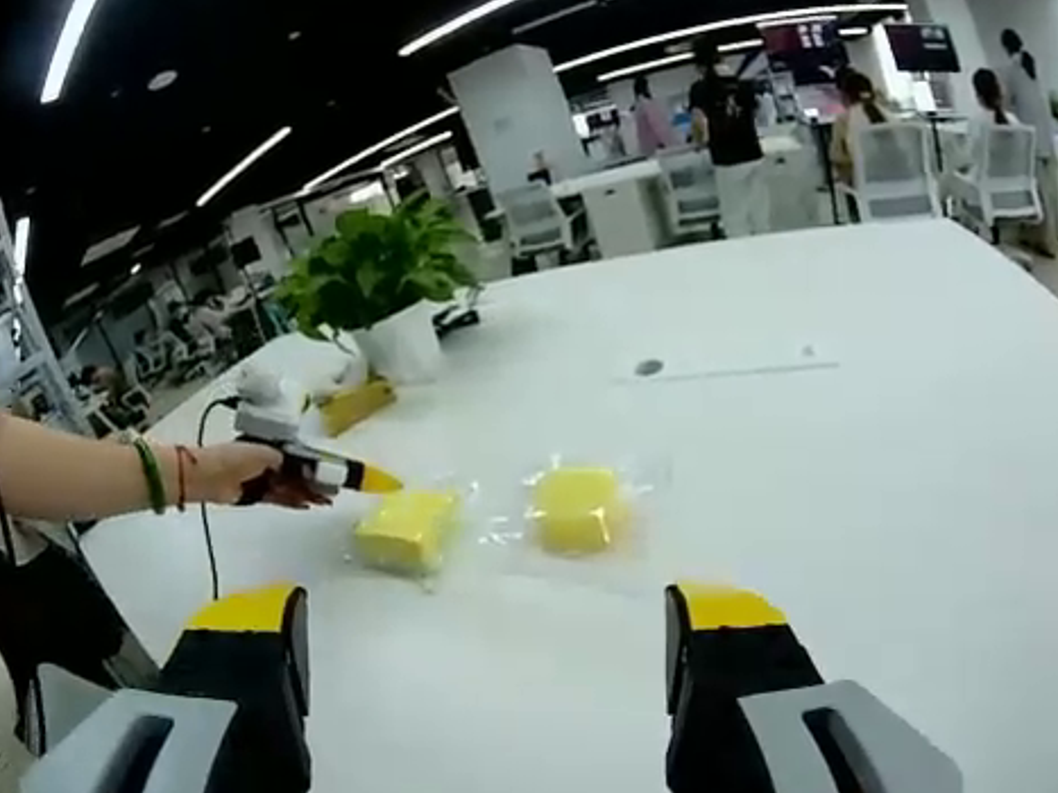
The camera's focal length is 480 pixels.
(1) How wide should I open the fingers to get around the yellow silicone block at column 581, row 513? Roughly is fine.
Solution: I'd say 0.08 m.
(2) From this vantage point, how far off is the yellow silicone block at column 581, row 513? Roughly is fine.
Solution: The camera is 0.37 m from the yellow silicone block at column 581, row 513.
(3) How far apart, point to point, are the plant at column 384, row 263 and the yellow silicone block at column 581, row 513? Roughly is fine.
Solution: 0.56 m
